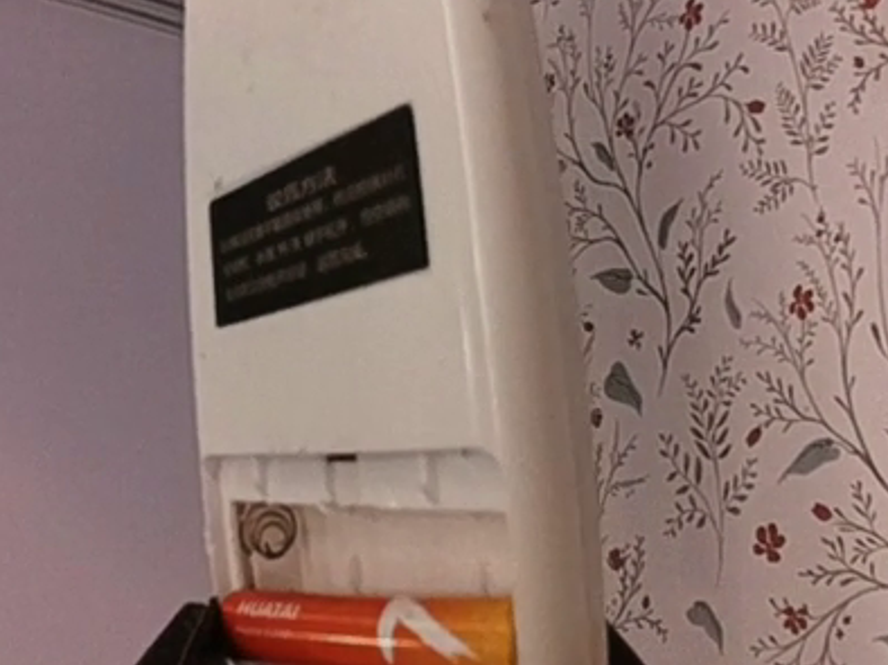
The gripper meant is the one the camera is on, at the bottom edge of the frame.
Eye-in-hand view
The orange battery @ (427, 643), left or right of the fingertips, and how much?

0.4 cm to the right

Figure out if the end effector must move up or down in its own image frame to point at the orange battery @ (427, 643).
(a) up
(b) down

a

